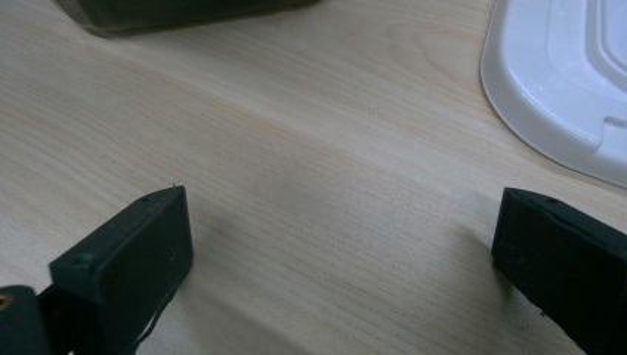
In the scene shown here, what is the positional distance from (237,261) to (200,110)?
0.199 feet

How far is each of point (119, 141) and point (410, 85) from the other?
0.371ft

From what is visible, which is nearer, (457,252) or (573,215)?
(573,215)

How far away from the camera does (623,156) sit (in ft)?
0.343

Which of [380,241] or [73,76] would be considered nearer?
[380,241]

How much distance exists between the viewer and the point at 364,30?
144 millimetres

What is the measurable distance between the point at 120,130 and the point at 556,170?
157 mm

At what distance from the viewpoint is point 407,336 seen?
88 mm

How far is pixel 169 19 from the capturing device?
0.136m

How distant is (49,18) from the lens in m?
0.147

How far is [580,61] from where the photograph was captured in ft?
0.413

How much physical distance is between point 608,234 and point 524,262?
0.72 inches

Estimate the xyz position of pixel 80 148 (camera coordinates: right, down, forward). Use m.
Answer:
(-0.084, -0.010, 0.115)

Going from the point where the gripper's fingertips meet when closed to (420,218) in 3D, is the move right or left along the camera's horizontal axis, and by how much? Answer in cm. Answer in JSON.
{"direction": "right", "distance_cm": 2.6}

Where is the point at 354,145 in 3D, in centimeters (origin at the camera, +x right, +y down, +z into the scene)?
(1.5, -1.1, 11.6)

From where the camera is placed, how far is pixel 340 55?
5.38 inches

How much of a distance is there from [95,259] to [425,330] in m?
0.081

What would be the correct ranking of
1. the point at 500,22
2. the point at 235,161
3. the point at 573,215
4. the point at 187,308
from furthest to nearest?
the point at 500,22 > the point at 235,161 > the point at 187,308 > the point at 573,215

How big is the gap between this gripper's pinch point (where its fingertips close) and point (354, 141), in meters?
0.021

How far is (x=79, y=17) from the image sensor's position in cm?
12.9

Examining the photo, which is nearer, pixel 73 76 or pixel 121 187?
pixel 121 187

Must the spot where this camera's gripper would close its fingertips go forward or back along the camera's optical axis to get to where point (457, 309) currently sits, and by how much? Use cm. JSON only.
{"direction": "back", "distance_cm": 2.1}

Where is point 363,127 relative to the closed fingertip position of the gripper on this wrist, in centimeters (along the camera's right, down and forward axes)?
(1.0, -2.5, 0.7)

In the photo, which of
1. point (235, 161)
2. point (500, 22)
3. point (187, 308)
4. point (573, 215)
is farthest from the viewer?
point (500, 22)

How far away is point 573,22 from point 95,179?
0.197m

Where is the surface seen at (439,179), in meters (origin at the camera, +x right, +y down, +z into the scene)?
(0.043, 0.001, 0.110)

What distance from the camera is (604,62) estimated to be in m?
0.125
